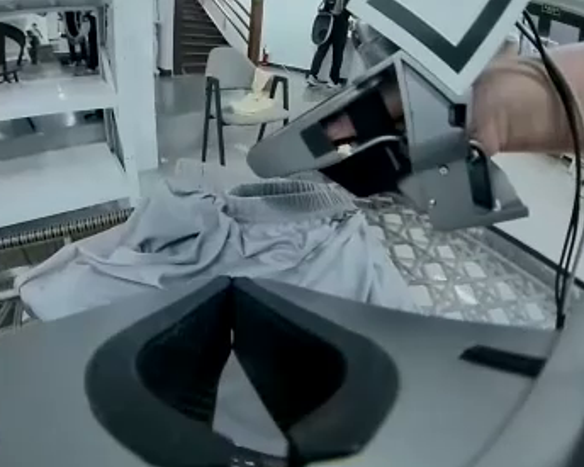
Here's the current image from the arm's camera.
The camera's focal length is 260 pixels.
<question>What depth does the camera see the spot at pixel (73, 303) at?</question>
<answer>~14.2 cm.</answer>
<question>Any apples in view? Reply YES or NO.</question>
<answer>NO.</answer>
<question>I'd like to know the distance between the pants @ (236, 248) and the spot at pixel (165, 65).</question>
<answer>~370.3 cm.</answer>
